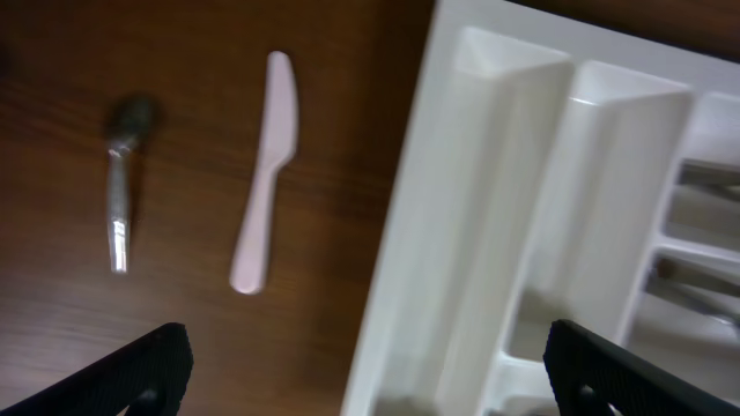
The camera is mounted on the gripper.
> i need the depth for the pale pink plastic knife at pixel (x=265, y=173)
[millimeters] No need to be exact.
Depth: 273 millimeters.
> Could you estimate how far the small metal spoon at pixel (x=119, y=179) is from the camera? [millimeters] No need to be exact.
Somewhere near 266 millimeters.
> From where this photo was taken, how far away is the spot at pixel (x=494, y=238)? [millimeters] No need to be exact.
It's about 274 millimeters away.
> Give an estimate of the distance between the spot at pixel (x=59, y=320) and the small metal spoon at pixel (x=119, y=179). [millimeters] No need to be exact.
Close to 116 millimeters.
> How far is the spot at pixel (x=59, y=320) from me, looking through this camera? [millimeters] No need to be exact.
Maybe 276 millimeters.
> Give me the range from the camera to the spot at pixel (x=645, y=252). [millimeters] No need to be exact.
About 247 millimeters from the camera.
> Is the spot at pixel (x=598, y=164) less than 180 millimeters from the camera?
Nope
